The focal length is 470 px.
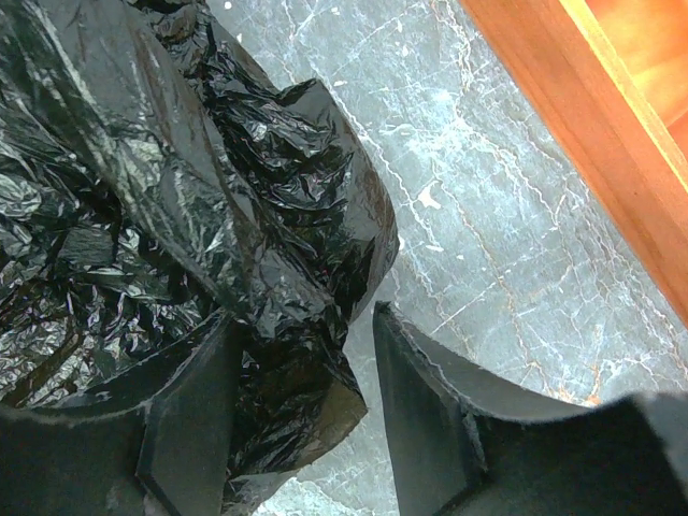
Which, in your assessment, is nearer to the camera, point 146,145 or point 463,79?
point 146,145

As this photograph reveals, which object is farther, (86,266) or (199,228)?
(86,266)

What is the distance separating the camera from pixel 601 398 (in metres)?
0.238

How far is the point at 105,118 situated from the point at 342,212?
69mm

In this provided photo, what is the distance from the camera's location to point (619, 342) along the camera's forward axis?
237mm

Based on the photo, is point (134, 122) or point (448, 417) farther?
point (134, 122)

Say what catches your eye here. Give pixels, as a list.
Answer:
- bag [74,161]

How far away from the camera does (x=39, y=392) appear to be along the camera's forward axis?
0.162 metres

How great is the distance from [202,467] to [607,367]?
0.215 m

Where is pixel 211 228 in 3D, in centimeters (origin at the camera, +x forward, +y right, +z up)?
(10.2, -3.0, 0.7)

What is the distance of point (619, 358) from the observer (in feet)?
0.779

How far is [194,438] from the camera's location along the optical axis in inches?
3.36

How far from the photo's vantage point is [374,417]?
0.217 meters

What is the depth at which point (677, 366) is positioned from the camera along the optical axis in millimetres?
244

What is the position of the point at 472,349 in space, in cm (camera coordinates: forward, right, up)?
(22.3, 6.0, -4.3)

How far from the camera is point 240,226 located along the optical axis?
0.348ft

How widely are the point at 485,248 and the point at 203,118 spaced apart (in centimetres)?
15.2

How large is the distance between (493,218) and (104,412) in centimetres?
19.2
